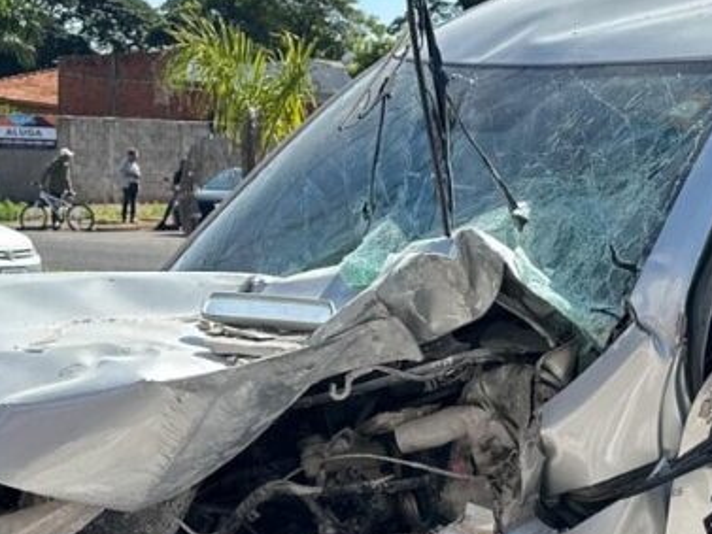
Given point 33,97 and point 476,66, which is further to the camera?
point 33,97

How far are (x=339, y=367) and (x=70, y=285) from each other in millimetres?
862

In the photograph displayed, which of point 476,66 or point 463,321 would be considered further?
point 476,66

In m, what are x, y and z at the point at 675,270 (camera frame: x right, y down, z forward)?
(0.65, 0.01, 3.02)

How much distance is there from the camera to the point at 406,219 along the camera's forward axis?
3.75 m

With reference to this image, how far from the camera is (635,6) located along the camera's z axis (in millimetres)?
3918

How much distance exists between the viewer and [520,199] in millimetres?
3546

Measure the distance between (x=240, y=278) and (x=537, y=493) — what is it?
44.8 inches

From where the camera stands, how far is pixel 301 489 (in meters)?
3.19

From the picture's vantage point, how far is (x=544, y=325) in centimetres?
316

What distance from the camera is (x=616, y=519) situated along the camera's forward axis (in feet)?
9.66

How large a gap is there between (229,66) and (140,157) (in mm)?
20086

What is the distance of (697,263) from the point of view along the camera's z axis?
3.01 metres

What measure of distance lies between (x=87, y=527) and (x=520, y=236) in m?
1.17

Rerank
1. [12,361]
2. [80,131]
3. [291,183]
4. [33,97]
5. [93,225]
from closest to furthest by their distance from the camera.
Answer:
[12,361] < [291,183] < [93,225] < [80,131] < [33,97]

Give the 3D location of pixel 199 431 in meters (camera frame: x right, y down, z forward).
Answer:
(-0.30, 0.32, 2.84)

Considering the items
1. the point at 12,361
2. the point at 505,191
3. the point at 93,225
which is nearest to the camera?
the point at 12,361

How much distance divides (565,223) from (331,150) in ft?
3.56

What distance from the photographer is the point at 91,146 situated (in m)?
37.8

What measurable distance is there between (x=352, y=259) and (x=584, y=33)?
903mm

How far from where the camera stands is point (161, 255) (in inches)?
897

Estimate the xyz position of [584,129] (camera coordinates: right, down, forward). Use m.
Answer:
(0.56, -0.33, 3.63)
